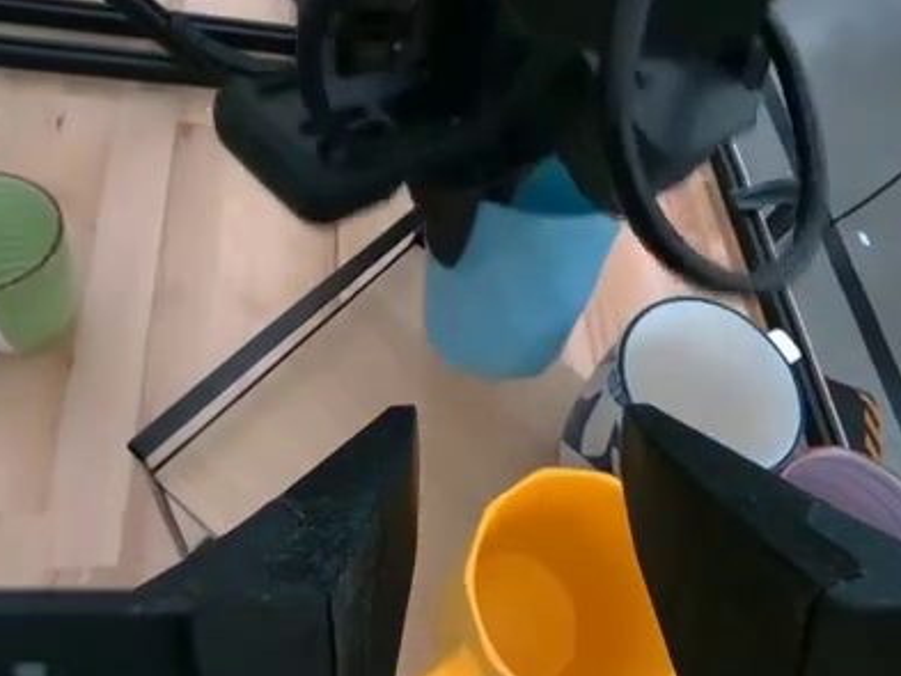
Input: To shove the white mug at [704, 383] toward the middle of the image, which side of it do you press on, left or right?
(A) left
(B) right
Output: B
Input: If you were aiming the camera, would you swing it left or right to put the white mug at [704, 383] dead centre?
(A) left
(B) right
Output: B
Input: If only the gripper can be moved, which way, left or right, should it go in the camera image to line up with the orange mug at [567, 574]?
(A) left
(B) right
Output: B
